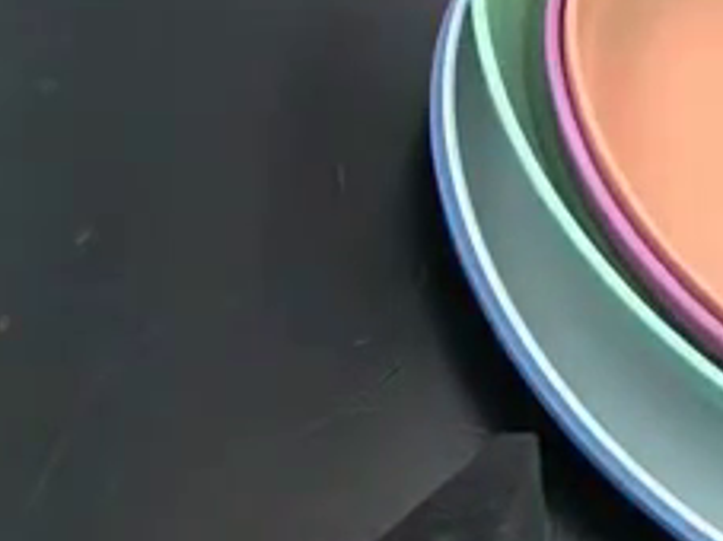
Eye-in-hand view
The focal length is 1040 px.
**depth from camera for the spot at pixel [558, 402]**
It's roughly 0.211 metres from the lens.

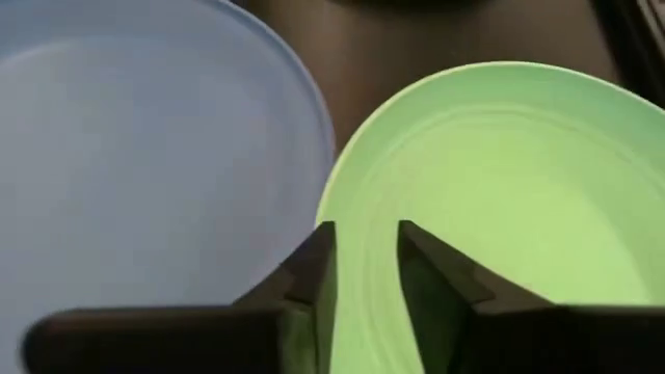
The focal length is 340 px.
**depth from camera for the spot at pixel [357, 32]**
It's roughly 0.247 metres from the lens.

